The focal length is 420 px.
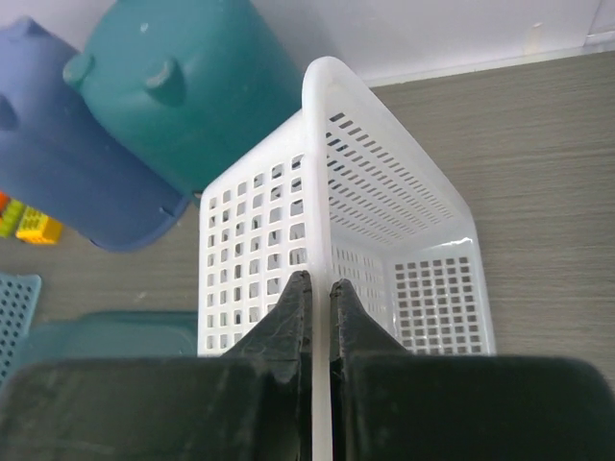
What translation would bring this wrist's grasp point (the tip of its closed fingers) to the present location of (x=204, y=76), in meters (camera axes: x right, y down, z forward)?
(-0.098, -0.158, 0.230)

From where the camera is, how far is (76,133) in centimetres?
51.4

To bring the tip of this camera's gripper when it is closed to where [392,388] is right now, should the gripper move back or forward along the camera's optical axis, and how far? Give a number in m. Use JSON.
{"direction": "back", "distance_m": 0.117}

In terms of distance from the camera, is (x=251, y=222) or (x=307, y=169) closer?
(x=307, y=169)

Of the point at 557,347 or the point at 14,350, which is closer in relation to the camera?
the point at 557,347

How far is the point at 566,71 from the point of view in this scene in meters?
0.52

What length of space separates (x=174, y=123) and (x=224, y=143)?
0.05 m

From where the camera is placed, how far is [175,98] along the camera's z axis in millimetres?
379

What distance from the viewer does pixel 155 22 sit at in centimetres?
40.9

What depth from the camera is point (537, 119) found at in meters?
0.51

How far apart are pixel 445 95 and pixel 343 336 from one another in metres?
0.56

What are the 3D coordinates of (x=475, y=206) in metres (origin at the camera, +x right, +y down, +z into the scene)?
(0.206, -0.029, 0.496)

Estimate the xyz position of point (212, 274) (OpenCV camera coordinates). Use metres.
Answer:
(-0.041, 0.019, 0.184)

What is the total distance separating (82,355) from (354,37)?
55.1 cm

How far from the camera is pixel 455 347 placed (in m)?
0.38

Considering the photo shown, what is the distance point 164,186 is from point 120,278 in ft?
0.54

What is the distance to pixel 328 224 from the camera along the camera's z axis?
149 mm

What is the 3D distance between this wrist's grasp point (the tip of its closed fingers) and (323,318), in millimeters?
48

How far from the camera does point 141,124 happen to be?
0.40m

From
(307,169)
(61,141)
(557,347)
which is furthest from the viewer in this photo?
(61,141)

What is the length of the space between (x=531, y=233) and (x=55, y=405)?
1.663 feet

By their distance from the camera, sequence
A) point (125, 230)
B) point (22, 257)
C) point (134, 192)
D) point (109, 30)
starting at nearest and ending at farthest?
1. point (109, 30)
2. point (134, 192)
3. point (125, 230)
4. point (22, 257)

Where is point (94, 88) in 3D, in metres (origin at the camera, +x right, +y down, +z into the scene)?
(-0.203, -0.136, 0.410)

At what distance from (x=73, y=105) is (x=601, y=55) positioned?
2.156ft

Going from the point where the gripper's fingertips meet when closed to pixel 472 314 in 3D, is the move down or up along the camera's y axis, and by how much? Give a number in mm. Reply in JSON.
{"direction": "down", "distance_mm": 62}

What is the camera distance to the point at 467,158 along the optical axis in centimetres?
52.4
